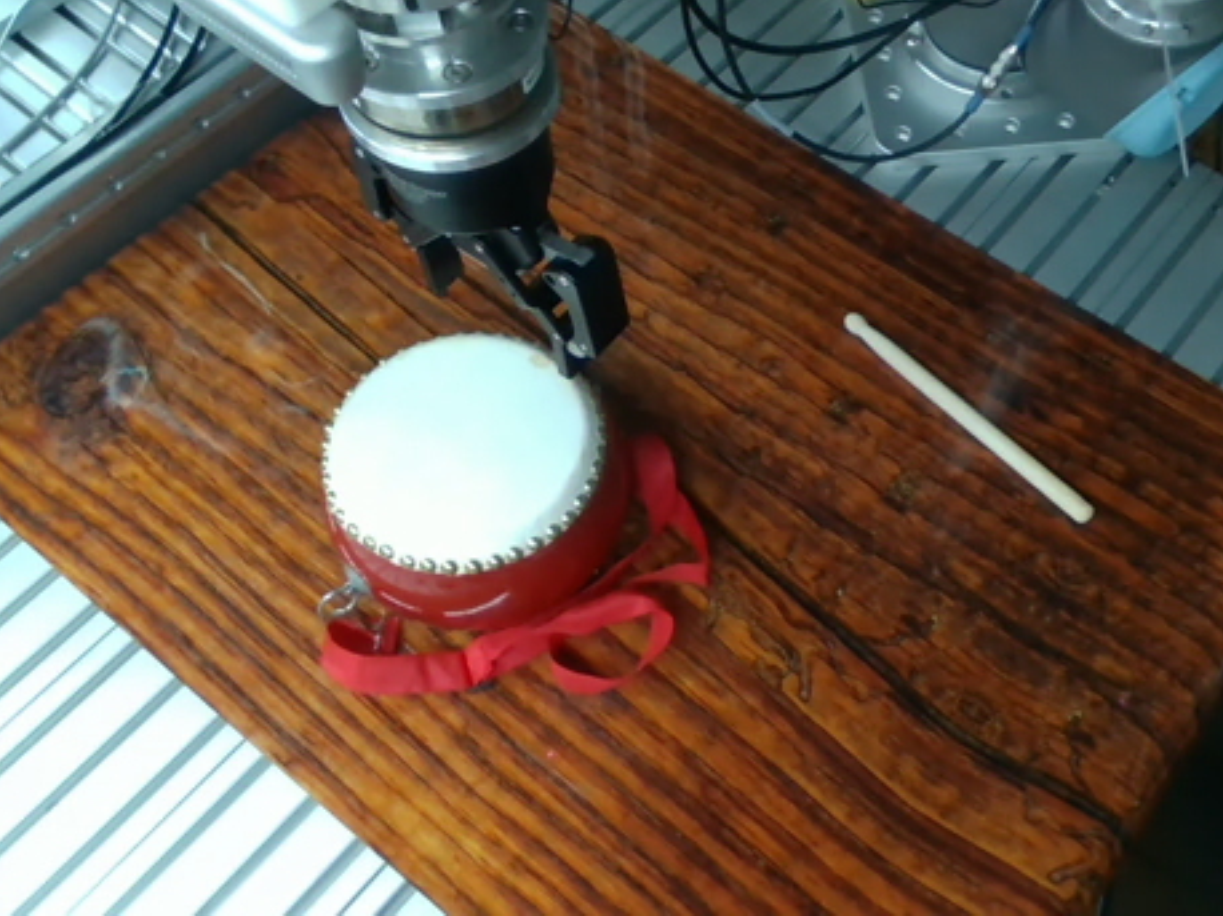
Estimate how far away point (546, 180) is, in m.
0.54
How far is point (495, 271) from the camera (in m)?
0.57
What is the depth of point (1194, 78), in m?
0.84
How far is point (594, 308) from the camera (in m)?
0.56
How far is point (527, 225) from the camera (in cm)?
54.6
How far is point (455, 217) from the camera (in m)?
0.52
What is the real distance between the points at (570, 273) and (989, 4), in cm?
53.2
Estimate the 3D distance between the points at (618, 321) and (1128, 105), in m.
0.48
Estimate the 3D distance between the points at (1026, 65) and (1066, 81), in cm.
4.1
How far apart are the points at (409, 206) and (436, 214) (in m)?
0.01
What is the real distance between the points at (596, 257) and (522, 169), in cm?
5.2
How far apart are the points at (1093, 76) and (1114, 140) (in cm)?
5.4
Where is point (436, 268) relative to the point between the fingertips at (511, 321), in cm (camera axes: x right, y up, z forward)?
-3.8, 2.8, -0.5
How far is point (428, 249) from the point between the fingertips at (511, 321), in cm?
5.6
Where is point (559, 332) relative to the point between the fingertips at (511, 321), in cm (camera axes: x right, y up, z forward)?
3.5, -1.1, -6.3
